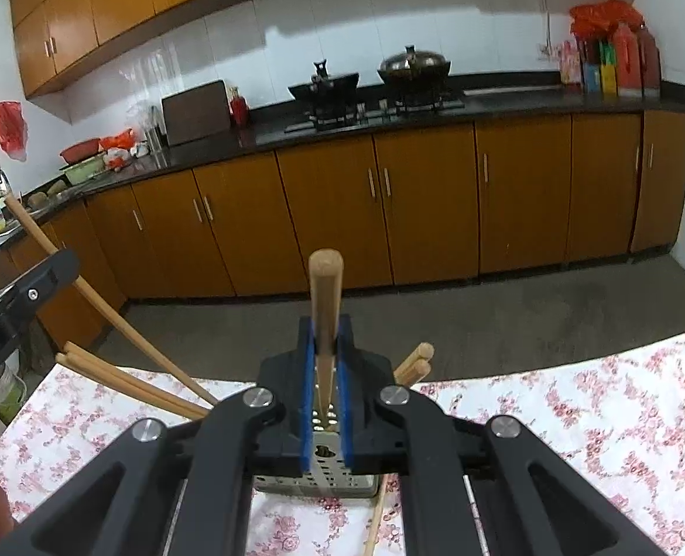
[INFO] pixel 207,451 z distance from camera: 6.3 cm
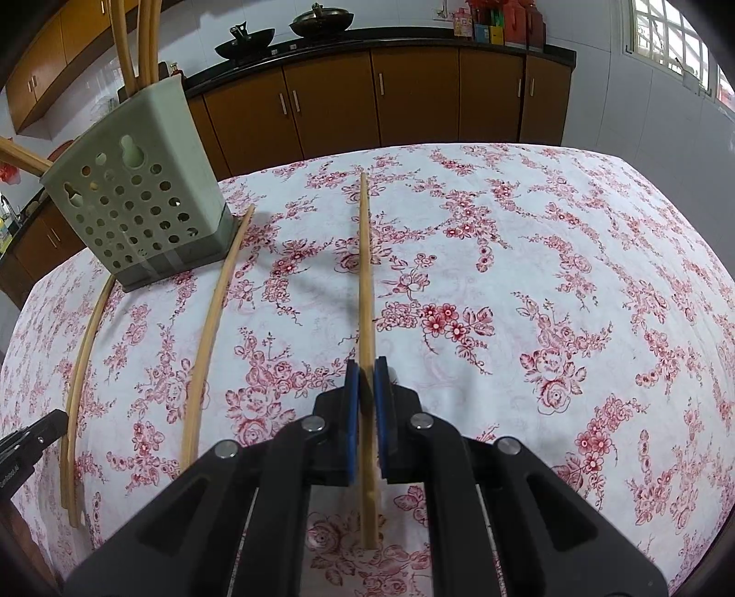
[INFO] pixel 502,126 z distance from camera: 118.0 cm
